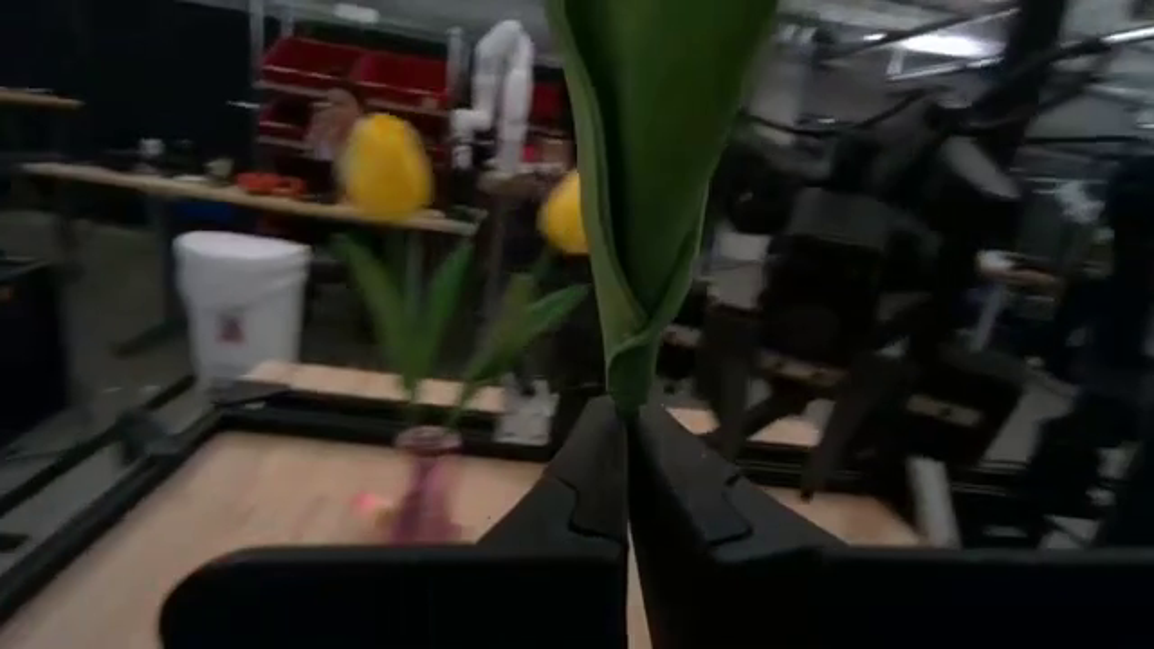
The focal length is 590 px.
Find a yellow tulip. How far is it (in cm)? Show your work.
Position in the image: (386, 170)
Edge pixels: (386, 114), (386, 219)
Span in pixels = 219 - 114 = 105 px
True span ~ 4.5 cm
Depth = focal length * true span / span in pixels = 590 * 4.5 / 105 = 25.3 cm
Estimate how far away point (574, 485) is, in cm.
7.1
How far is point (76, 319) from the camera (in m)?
2.75
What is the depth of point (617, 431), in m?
0.09
